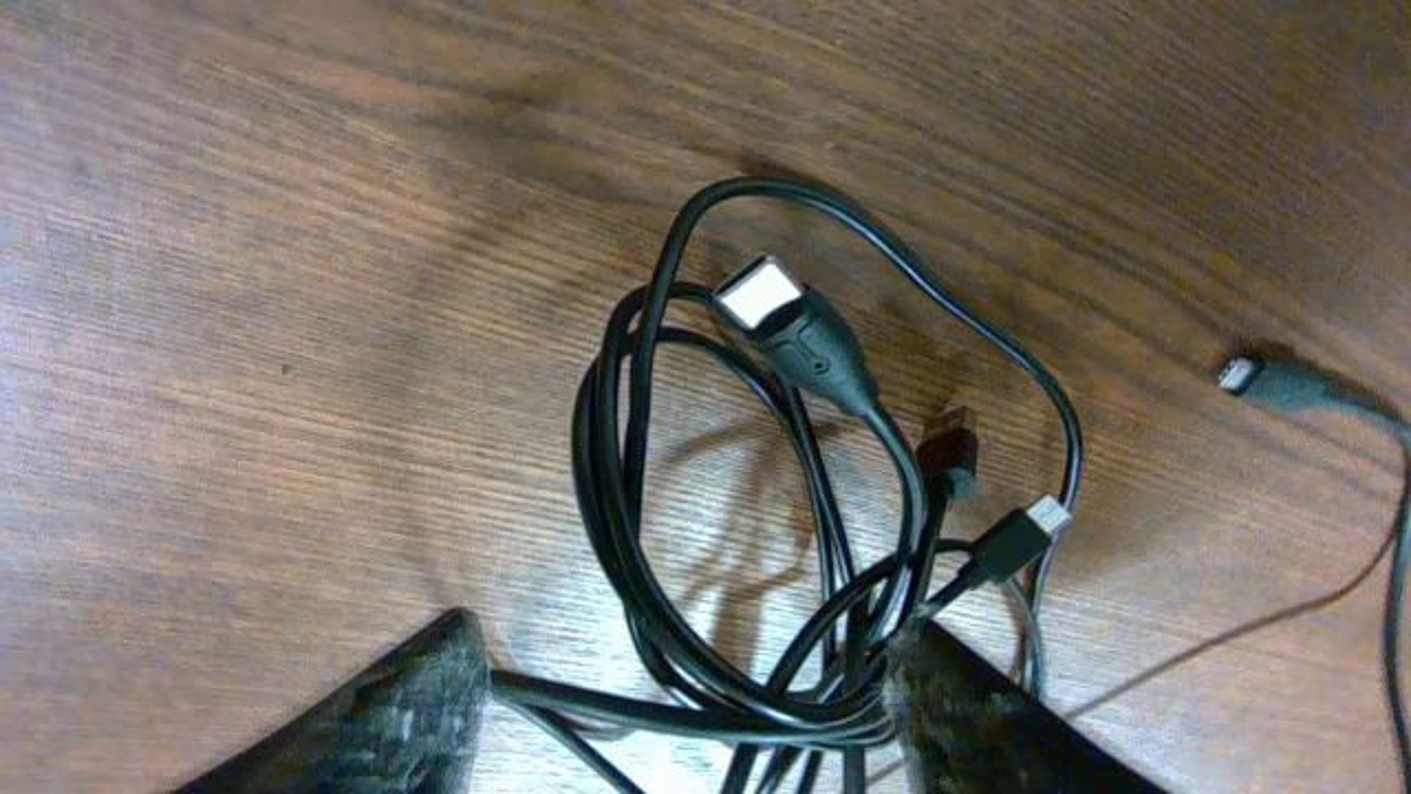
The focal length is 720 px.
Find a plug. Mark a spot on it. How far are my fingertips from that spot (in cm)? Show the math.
Where the fingertips would meet: at (700, 651), depth: about 9.5 cm
Plug: at (796, 329), depth: about 12.8 cm
Forward = object depth - fingertip depth = 12.8 - 9.5 = 3.3 cm
Right of the fingertips: about 1.7 cm
Down from the fingertips: about -4.6 cm
Straight-line distance = sqrt(forward^2 + right^2 + down^2) = sqrt(3.3^2 + 1.7^2 + (-4.6)^2) = 5.9 cm
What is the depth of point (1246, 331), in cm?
19.0
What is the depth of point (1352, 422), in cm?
21.7
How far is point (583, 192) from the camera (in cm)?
13.2
